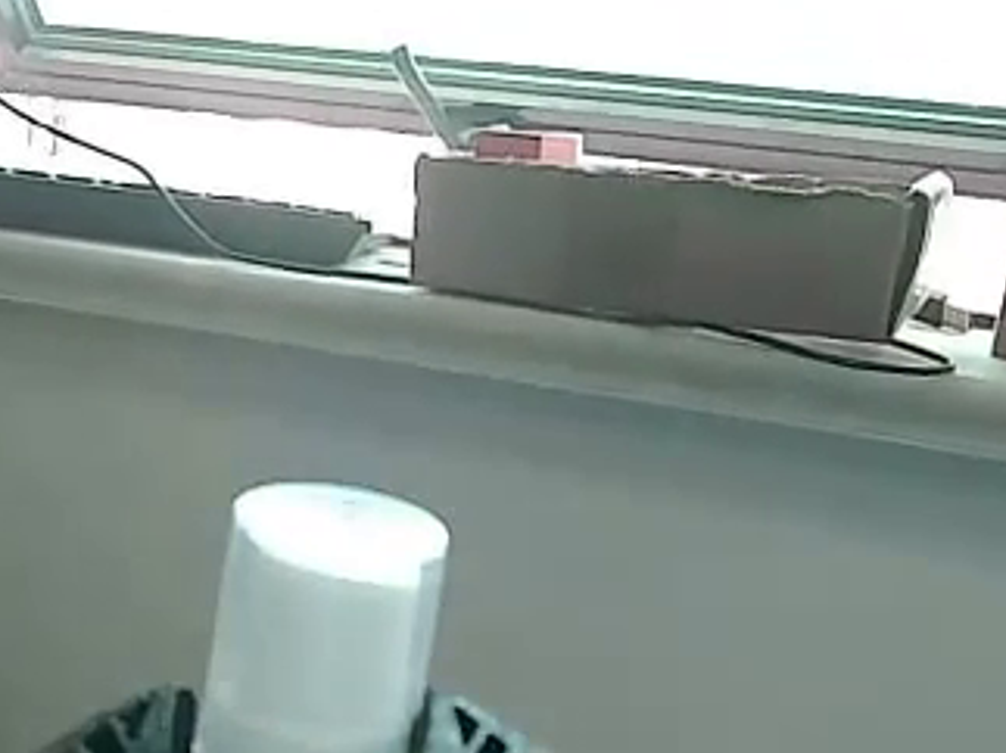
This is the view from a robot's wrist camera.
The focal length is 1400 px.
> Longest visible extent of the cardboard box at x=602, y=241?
0.178 m
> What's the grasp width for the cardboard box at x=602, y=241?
0.052 m
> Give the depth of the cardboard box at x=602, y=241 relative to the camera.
0.499 m
